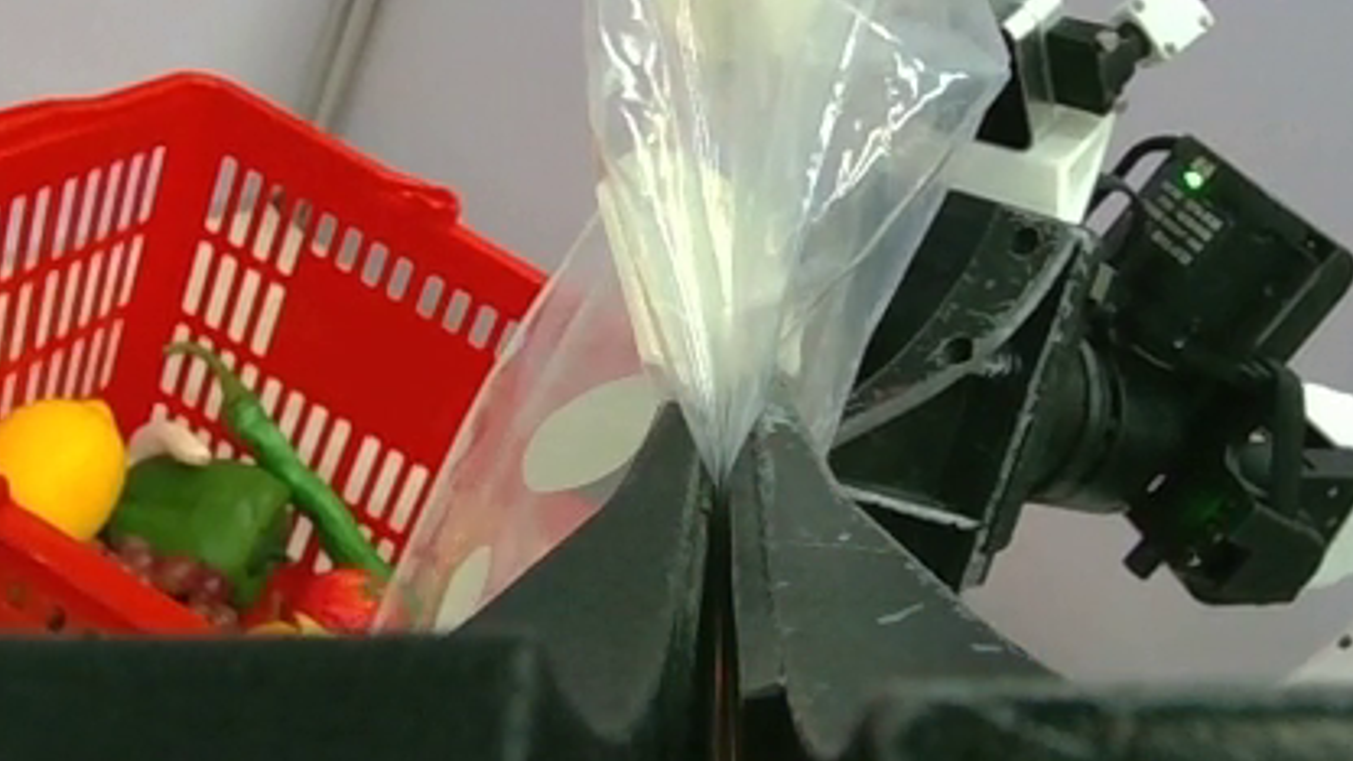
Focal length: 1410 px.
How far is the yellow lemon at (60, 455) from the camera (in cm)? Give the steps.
Real span: about 6.5 cm
Edge pixels: (29, 405), (103, 523)
Span in the image = sqrt((103 - 29)^2 + (523 - 405)^2) = 139 px
Distance = focal length * real span / span in the image = 1410 * 6.5 / 139 = 65.9 cm
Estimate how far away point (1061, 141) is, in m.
0.366
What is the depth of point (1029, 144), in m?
0.364
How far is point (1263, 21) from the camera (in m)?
0.840
